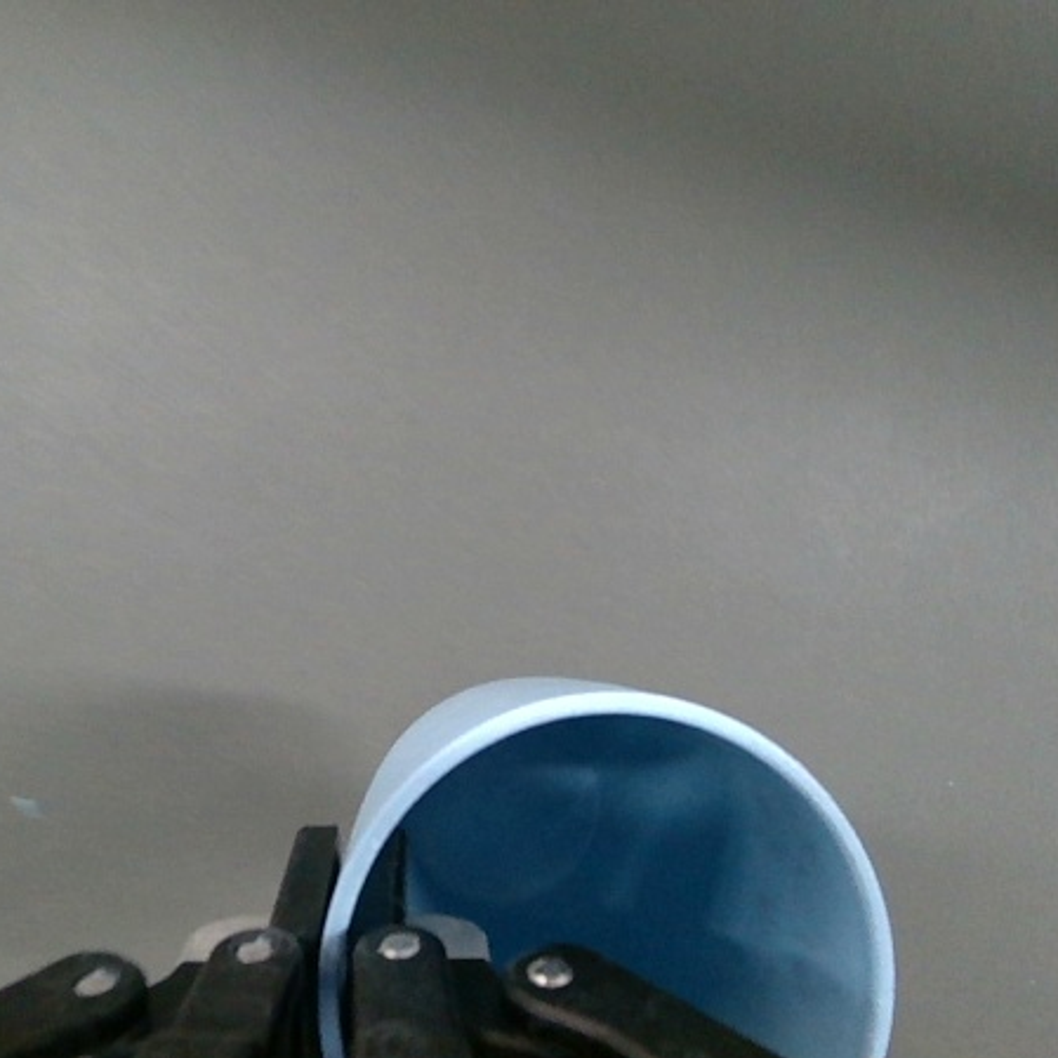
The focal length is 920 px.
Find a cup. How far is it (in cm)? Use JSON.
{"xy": [639, 875], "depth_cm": 21.7}
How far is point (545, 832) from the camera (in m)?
0.245
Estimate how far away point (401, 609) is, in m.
0.322
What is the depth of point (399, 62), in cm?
32.1
